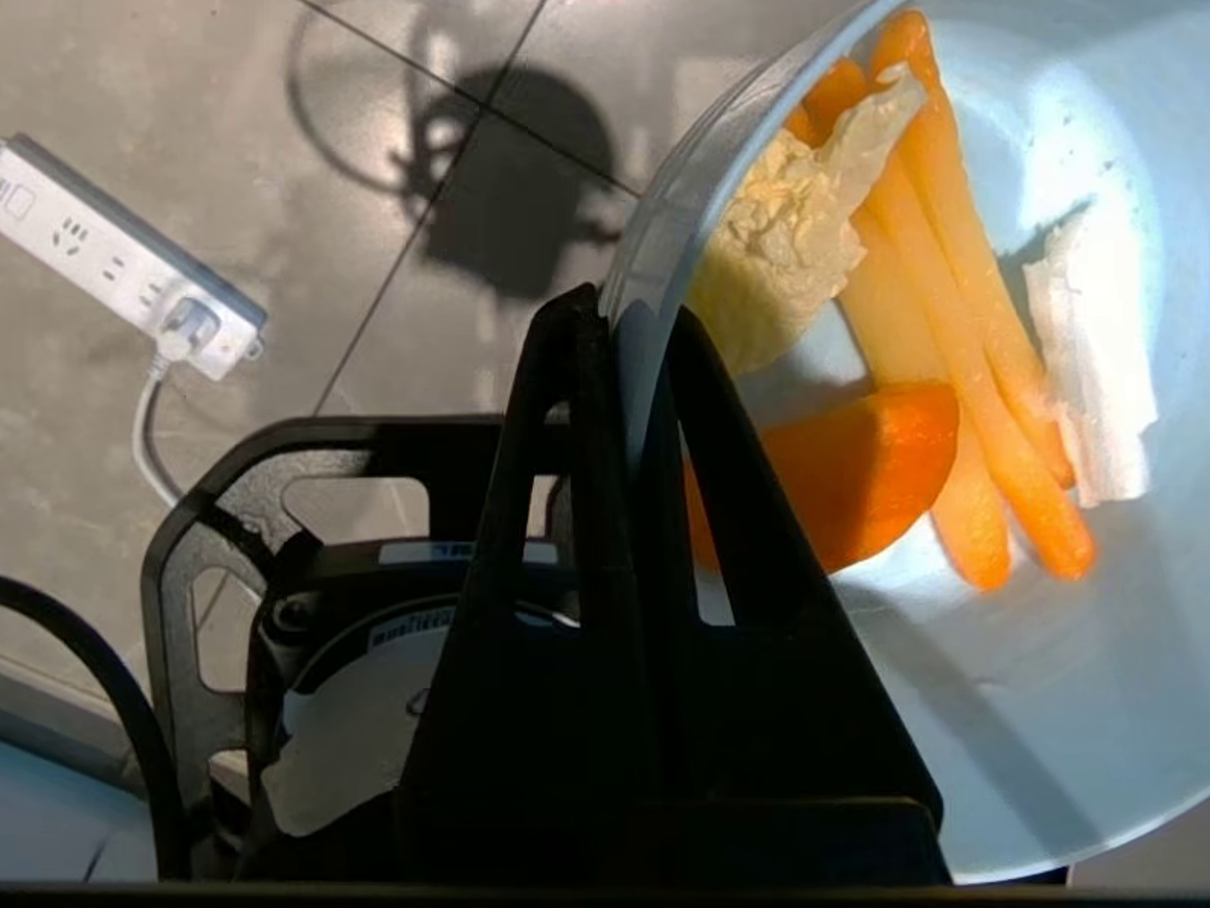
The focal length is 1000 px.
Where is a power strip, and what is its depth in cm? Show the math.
Pixel: (35, 200)
Edges: (94, 296), (145, 222)
Size in pixels = sqrt((145 - 94)^2 + (296 - 222)^2) = 90 px
Actual size: about 6.2 cm
Distance from the camera = focal length * actual size / size in pixels = 1000 * 6.2 / 90 = 68.9 cm
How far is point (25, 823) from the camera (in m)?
0.78
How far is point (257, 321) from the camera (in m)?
0.71
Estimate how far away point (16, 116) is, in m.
0.68
